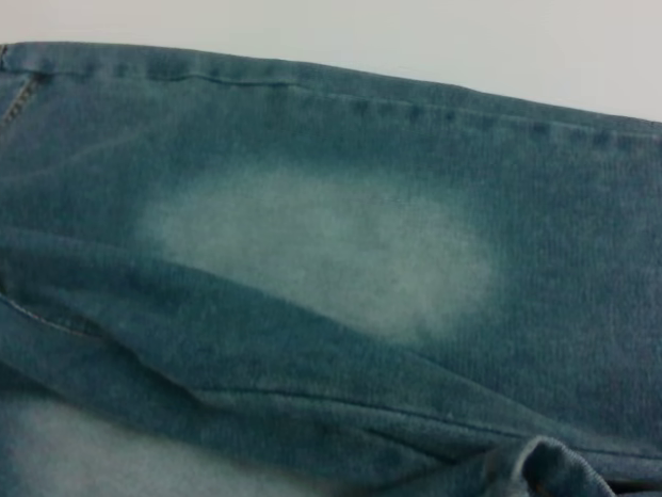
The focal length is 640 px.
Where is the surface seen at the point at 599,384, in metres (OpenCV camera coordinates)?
(0.094, 0.048, 0.228)

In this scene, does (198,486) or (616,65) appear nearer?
(198,486)

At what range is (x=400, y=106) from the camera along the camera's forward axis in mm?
318

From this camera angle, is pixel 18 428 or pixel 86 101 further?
pixel 86 101

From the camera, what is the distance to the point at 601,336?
0.783ft

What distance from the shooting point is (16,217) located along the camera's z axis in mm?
315

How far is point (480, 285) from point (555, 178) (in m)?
0.06

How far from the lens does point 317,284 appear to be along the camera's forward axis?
0.27m

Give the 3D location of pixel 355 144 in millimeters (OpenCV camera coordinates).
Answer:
(12, -50, 310)

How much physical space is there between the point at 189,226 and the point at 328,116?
88 millimetres

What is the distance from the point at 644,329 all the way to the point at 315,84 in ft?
0.63

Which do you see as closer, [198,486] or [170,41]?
[198,486]

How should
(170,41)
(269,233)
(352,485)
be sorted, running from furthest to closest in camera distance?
(170,41)
(269,233)
(352,485)

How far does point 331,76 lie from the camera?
13.16 inches

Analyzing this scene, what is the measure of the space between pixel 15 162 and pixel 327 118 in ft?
0.54

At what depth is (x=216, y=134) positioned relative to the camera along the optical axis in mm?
327

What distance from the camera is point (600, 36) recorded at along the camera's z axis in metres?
0.33

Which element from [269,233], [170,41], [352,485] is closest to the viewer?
[352,485]

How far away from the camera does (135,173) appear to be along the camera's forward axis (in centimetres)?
32.0

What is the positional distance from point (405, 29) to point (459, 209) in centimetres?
12.9

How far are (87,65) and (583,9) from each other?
0.27 meters

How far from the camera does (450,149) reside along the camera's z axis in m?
0.30

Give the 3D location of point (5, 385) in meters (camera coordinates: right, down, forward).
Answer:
(-0.135, 0.057, 0.272)
